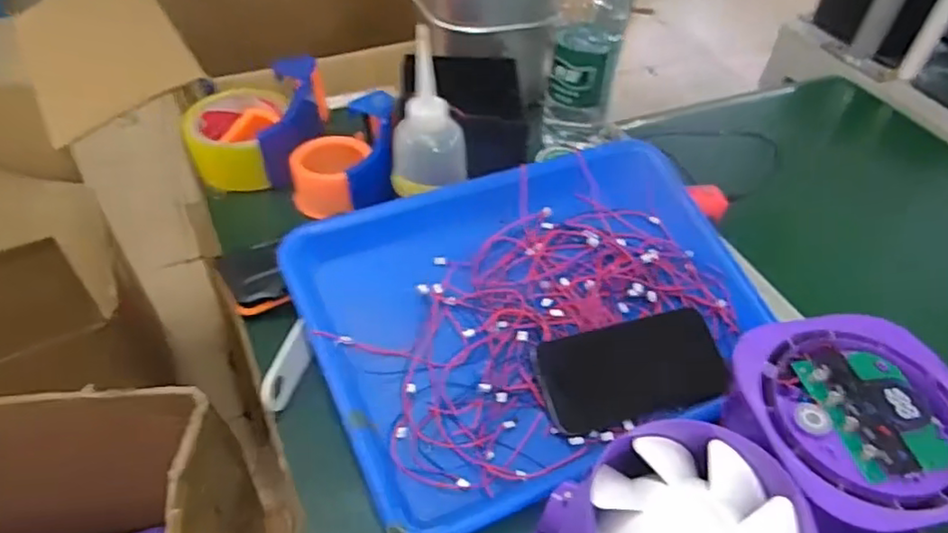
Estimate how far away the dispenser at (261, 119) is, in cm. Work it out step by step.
Edges: (192, 164), (325, 101)
True span ≈ 14.3 cm
Span in the image = √((325 - 192)² + (164 - 101)²) = 147 px
Focal length ≈ 640 px
Depth = focal length · true span / span in the image = 640 · 14.3 / 147 = 62.3 cm
